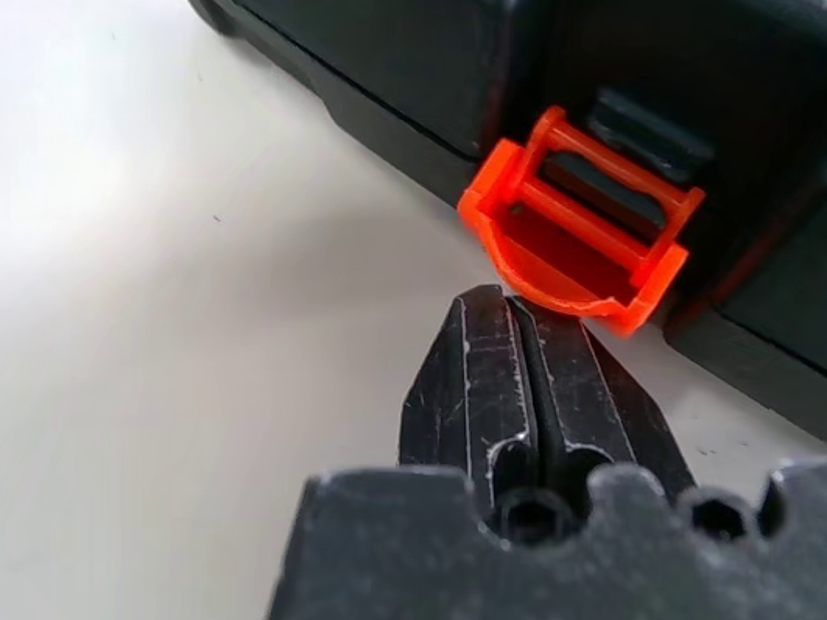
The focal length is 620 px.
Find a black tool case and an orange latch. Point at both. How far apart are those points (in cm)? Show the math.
Black tool case: at (776, 64), depth: about 6.4 cm
Orange latch: at (634, 270), depth: about 7.9 cm
Offset in the image plane: about 2.3 cm
Depth offset = 7.9 - 6.4 = 1.5 cm
Total distance = sqrt(offset in the image plane^2 + depth offset^2) = sqrt(2.3^2 + 1.5^2) = 2.7 cm
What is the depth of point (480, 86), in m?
0.077
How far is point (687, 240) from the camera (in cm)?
8.8
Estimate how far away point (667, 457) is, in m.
0.062
